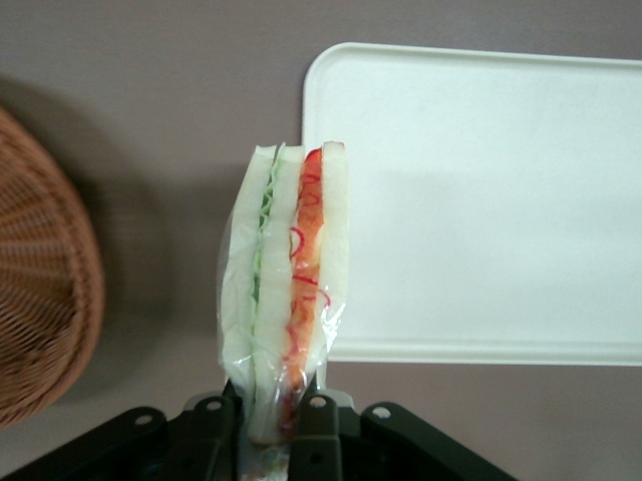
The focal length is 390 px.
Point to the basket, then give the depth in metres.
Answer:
(39, 291), 0.335 metres

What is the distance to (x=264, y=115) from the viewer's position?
12.24 inches

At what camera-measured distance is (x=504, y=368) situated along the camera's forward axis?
1.248ft

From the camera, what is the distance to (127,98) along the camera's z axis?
303 mm

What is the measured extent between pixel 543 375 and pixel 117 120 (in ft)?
1.481

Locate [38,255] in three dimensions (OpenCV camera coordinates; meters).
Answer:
(-0.240, 0.008, 0.325)

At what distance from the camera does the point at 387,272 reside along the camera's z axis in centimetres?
34.8

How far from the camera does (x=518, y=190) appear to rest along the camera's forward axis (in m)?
0.331

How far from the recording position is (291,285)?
0.147 metres

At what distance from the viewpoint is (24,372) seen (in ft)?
1.121

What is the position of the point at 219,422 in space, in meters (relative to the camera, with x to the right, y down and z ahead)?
(-0.029, 0.049, 0.106)

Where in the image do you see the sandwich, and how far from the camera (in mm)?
(288, 291), 146 mm

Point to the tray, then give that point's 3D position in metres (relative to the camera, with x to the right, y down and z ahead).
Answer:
(482,200), at (0.136, -0.039, 0.333)

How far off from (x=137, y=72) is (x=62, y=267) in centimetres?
17.3

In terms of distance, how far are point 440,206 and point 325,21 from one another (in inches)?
6.83

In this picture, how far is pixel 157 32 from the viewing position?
292 millimetres

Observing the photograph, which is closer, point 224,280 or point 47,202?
point 224,280

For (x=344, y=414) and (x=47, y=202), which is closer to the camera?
(x=344, y=414)

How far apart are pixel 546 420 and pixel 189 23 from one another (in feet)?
1.618

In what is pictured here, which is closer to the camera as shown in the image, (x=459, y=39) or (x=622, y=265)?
(x=459, y=39)
